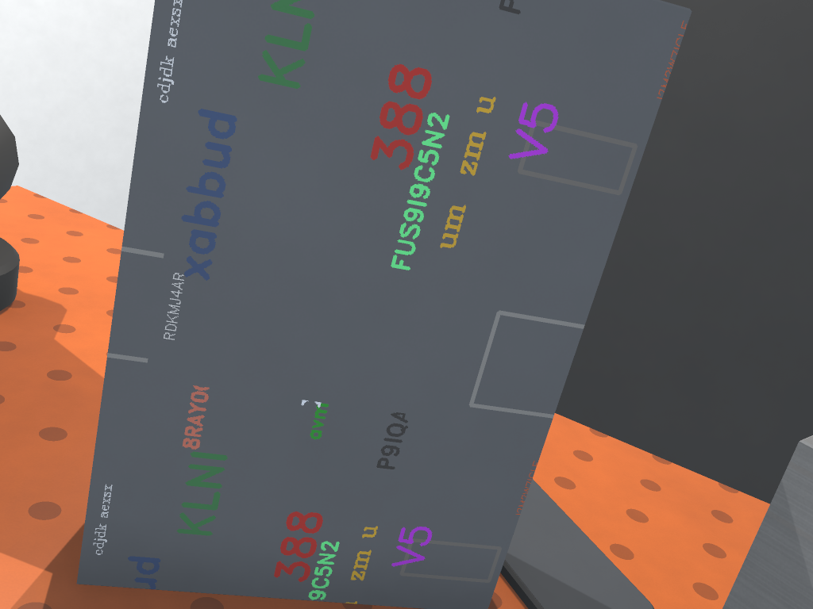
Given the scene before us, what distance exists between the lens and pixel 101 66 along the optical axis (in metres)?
2.77

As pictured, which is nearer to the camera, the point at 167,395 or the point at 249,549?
the point at 167,395

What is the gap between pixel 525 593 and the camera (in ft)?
1.37

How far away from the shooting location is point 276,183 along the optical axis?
0.31 m

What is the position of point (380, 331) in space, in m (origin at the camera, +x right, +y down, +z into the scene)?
(-0.011, 0.011, 0.338)

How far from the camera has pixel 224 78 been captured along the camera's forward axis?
0.954 ft

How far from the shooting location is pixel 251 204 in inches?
12.17

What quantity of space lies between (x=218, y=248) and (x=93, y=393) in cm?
24.1

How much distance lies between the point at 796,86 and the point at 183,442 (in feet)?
1.94

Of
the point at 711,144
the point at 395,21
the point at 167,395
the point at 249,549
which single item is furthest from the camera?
the point at 711,144

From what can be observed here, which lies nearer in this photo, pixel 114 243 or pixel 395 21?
pixel 395 21

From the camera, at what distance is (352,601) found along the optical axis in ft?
1.27

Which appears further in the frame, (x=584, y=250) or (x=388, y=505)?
(x=388, y=505)

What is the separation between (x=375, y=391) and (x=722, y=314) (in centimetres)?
50.3

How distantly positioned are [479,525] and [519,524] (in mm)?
96

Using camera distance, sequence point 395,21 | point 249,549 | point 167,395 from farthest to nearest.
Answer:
point 249,549, point 167,395, point 395,21

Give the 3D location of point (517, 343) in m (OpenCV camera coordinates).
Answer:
(0.047, 0.017, 0.351)

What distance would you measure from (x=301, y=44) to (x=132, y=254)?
99 mm

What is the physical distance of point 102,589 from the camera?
35.9 cm

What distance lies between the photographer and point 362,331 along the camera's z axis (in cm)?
33.7

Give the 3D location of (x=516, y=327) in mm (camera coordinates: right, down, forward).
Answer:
(46, 10, 349)

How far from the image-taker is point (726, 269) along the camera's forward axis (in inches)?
29.23

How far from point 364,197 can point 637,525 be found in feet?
1.03
